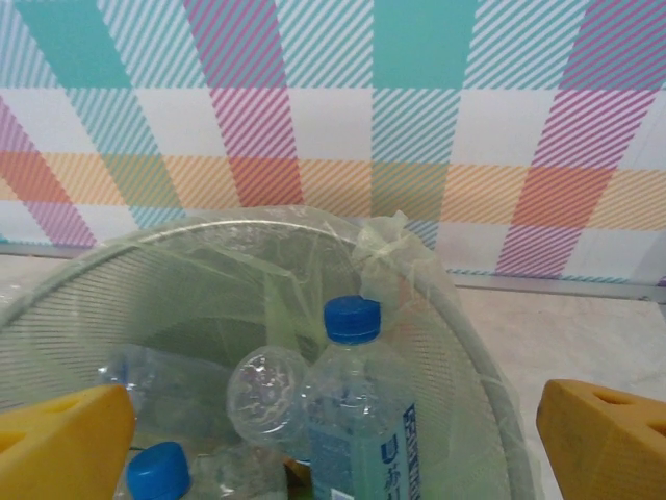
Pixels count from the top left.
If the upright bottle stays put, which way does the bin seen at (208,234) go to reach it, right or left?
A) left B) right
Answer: B) right
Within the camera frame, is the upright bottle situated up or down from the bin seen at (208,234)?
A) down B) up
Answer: A) down
